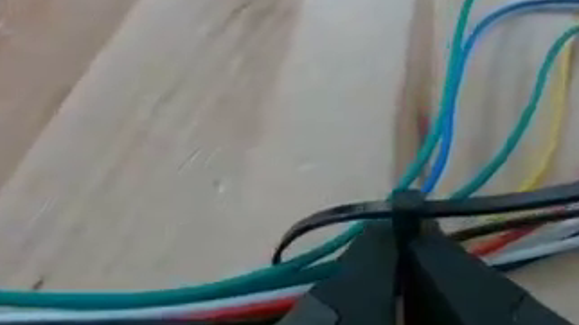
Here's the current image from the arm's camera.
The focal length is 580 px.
Is the surface at [195, 320] less than 0.2 m out from the lens?
yes
What distance separates the surface at [128, 144] from the camera, in m?
about 0.134 m
Camera distance of the surface at [297, 43], in m?
about 0.173 m
